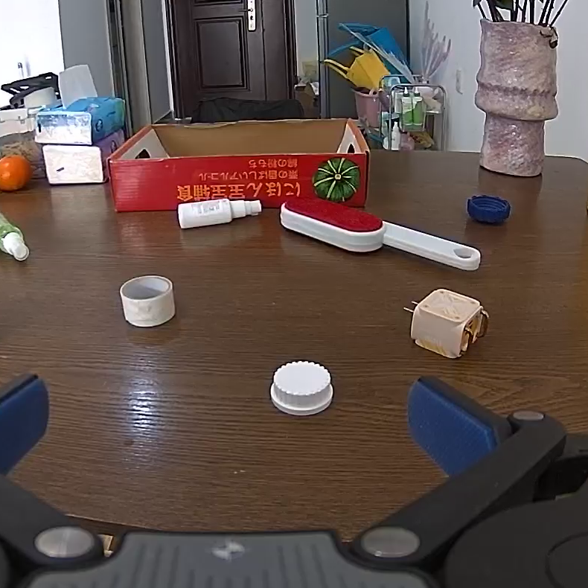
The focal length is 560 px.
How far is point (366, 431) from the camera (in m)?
0.323
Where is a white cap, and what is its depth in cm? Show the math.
Position in the image: (301, 388)
Edge pixels: (269, 388), (333, 388)
Span in the image = 333 - 269 = 64 px
Actual span: about 4.1 cm
Depth = focal length * actual span / span in the image = 560 * 4.1 / 64 = 35.9 cm
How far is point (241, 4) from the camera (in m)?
4.677
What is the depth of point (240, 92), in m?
5.014
